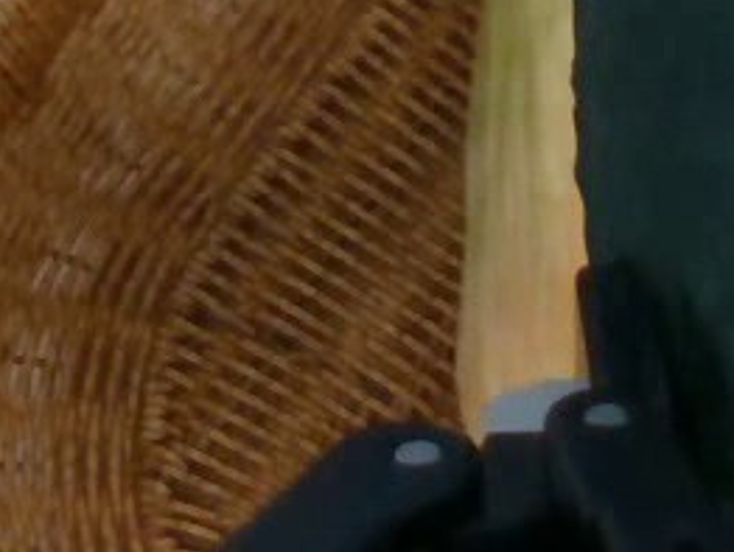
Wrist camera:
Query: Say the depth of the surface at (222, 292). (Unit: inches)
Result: About 15.5 in.
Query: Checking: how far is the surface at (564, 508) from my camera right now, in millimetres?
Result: About 143 mm.
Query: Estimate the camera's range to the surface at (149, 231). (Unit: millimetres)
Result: About 391 mm.
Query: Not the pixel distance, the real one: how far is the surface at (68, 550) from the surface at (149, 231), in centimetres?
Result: About 7.2 cm.
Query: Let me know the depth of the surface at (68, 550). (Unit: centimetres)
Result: About 37.8 cm.
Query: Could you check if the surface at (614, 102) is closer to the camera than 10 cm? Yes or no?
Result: No.
